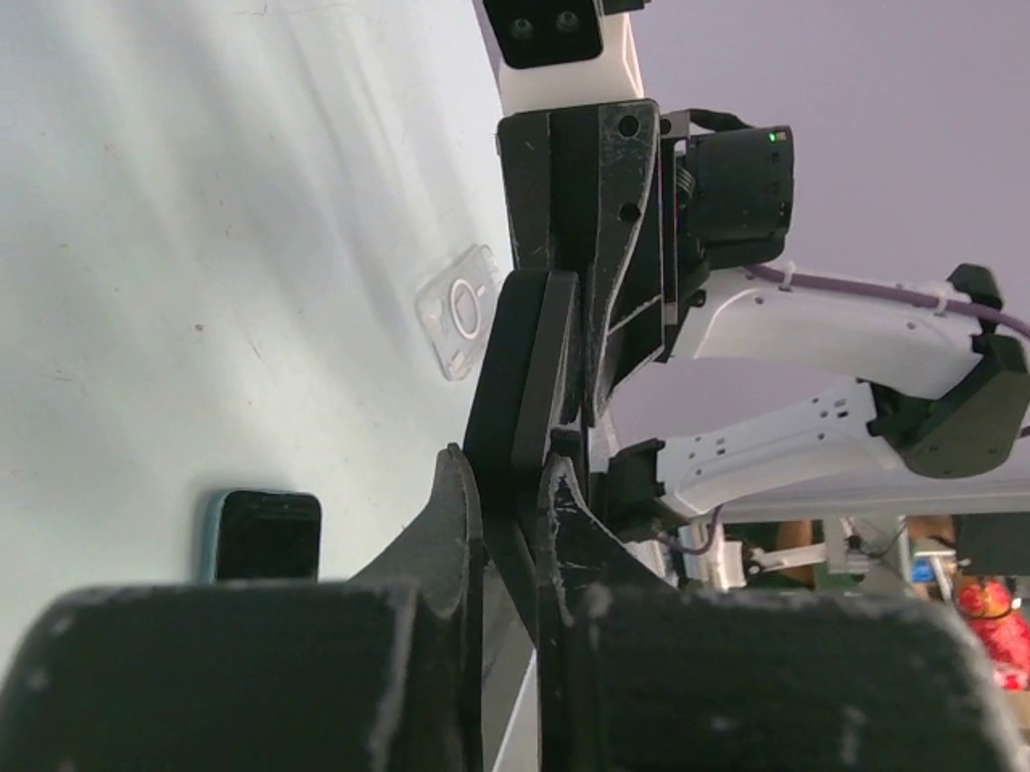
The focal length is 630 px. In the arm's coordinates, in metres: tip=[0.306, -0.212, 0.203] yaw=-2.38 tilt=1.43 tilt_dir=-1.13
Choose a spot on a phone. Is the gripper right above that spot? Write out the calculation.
Phone: pixel (263, 534)
Going straight down, the gripper lands at: (29, 519)
Gap right in the picture ≈ 0.104 m
Gap up in the picture ≈ 0.006 m (measured in the arm's xy plane; from this camera angle, the point appears below the landing spot)
Picture right, in the arm's axes = (cos(yaw), sin(yaw)) = (cos(-2.38), sin(-2.38)) = (-0.724, -0.690)
Picture up, in the arm's axes = (-sin(yaw), cos(yaw)) = (0.690, -0.724)
Move = gap right * picture right + gap up * picture up = 0.104 * (-0.724, -0.690) + 0.006 * (0.690, -0.724) = (-0.071, -0.076) m
Goal = tip + move = (0.306, -0.212) + (-0.071, -0.076) = (0.235, -0.288) m
Distance to move = sqrt((-0.071)^2 + (-0.076)^2) = 0.104 m
Lined up (within 0.02 m)? 0.104 >= 0.02, so no
